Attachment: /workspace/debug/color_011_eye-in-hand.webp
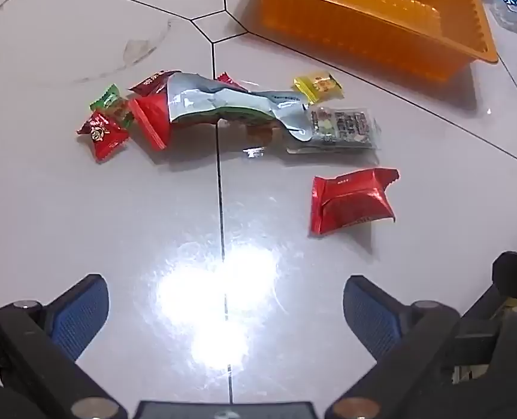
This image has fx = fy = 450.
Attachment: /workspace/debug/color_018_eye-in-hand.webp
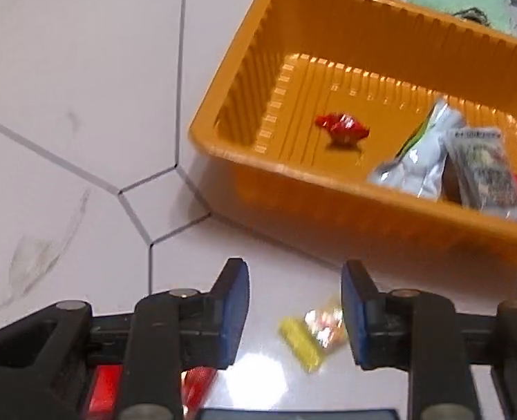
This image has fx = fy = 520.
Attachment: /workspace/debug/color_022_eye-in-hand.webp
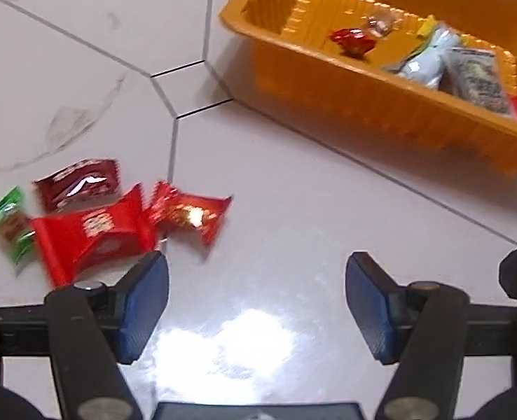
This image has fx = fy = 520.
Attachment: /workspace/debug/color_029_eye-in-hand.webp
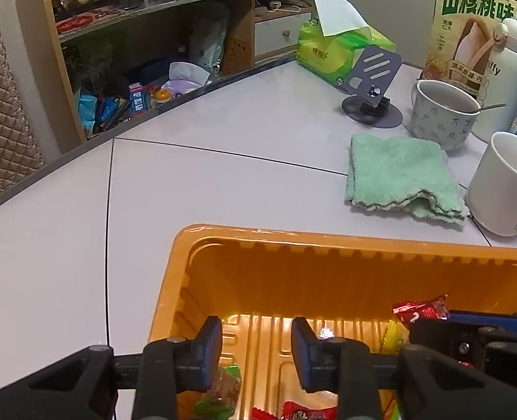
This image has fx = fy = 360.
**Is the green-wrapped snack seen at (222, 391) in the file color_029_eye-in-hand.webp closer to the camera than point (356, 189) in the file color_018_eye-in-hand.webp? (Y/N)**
Y

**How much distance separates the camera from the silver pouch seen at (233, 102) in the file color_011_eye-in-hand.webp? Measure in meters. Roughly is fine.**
approximately 0.33 metres

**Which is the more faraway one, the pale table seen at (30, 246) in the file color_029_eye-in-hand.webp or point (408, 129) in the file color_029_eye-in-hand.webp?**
point (408, 129) in the file color_029_eye-in-hand.webp

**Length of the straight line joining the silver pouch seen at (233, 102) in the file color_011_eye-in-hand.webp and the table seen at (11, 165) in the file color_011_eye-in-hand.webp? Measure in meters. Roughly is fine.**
approximately 0.18 metres

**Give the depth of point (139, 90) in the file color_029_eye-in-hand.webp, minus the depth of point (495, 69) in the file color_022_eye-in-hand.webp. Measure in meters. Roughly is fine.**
0.58 metres

